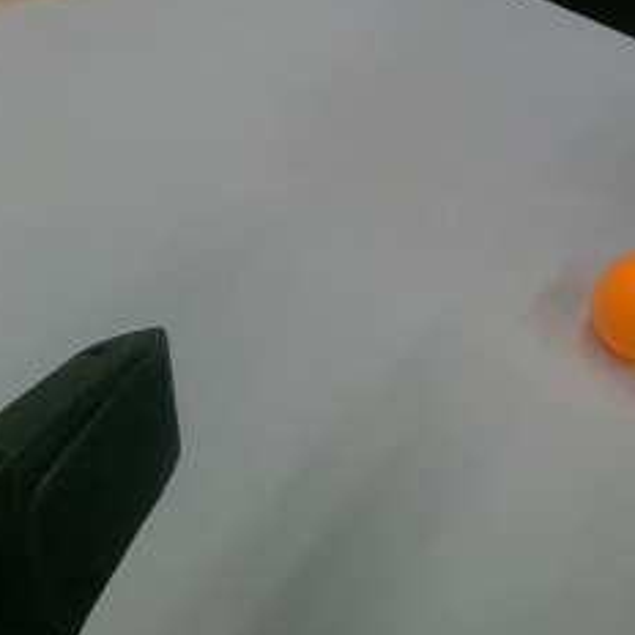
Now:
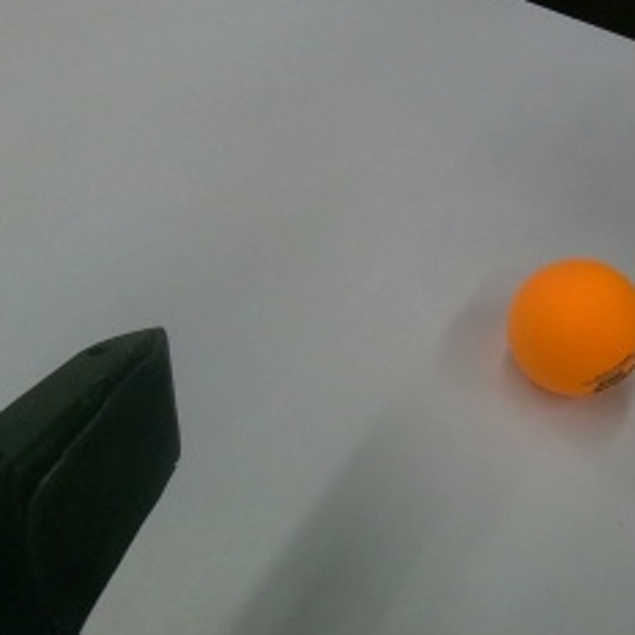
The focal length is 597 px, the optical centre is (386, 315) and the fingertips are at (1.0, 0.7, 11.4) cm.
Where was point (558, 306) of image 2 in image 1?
out of view
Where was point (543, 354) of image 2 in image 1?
[620, 325]
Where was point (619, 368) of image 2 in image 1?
out of view
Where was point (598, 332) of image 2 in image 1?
out of view
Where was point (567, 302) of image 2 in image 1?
out of view
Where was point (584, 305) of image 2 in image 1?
out of view
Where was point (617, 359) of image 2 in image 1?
out of view
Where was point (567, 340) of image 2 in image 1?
out of view
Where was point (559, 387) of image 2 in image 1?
[633, 353]
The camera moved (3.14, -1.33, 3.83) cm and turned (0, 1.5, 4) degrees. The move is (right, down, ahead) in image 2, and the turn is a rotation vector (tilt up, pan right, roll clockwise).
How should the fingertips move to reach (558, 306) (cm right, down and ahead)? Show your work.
Match in image 1: out of view, so can't triangulate
Depth by eye ≈ 16.2 cm
Right of the camera = (x − centre x) × depth / focal length = (558 − 386) × 16.2 / 597 = 4.7 cm
Down from the camera = (y − centre y) × depth / focal length = (306 − 315) × 16.2 / 597 = -0.2 cm
Offset = (right, down, depth) − fingertips = (4.7, -0.2, 16.2) − (1.0, 0.7, 11.4) = (3.7, -0.9, 4.8) cm
Between the fingers? no
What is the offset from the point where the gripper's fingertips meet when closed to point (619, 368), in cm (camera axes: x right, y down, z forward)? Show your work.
Match in image 1: out of view, so can't triangulate
Depth by eye ≈ 16.1 cm
Right of the camera = (x − centre x) × depth / focal length = (619 − 386) × 16.1 / 597 = 6.3 cm
Down from the camera = (y − centre y) × depth / focal length = (368 − 315) × 16.1 / 597 = 1.4 cm
Offset = (right, down, depth) − fingertips = (6.3, 1.4, 16.1) − (1.0, 0.7, 11.4) = (5.3, 0.7, 4.7) cm
Between the fingers? no
